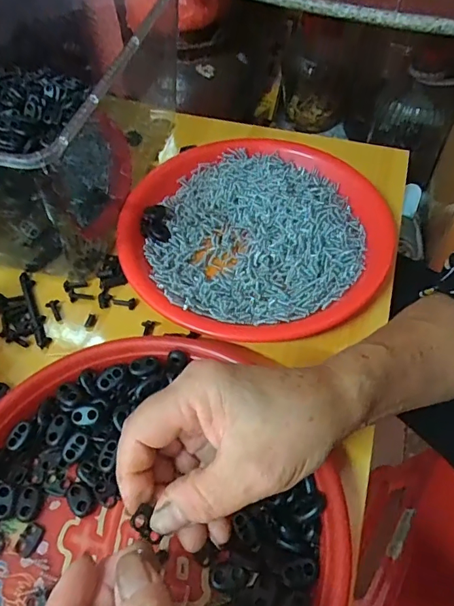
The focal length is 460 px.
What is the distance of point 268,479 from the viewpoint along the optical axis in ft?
0.640

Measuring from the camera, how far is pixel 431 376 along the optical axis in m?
0.280

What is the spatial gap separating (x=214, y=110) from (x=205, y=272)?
30.41 inches

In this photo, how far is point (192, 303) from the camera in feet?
1.176

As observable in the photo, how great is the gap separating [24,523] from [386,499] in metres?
0.497

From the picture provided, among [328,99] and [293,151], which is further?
[328,99]

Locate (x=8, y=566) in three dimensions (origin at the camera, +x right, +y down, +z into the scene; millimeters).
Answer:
(-129, 155, 272)

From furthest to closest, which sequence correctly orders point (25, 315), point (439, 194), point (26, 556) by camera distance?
point (439, 194) > point (25, 315) > point (26, 556)

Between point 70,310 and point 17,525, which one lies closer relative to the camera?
point 17,525

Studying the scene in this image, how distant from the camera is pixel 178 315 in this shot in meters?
0.345

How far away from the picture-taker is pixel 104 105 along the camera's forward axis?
0.470m

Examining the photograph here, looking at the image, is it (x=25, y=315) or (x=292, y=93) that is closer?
(x=25, y=315)

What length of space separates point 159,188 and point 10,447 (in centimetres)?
25.7

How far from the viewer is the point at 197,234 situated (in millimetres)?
409

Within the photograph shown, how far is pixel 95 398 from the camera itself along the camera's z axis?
31.1 centimetres

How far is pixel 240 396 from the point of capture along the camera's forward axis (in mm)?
206

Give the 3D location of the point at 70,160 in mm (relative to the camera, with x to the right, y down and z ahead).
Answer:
(-141, -128, 416)

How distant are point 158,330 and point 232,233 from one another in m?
0.112

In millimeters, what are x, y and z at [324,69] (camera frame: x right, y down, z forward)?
(233, -562, 1110)

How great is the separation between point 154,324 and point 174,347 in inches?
1.73

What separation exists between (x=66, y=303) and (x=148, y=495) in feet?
0.691

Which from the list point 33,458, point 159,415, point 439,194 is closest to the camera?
point 159,415

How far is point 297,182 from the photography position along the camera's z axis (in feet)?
1.368
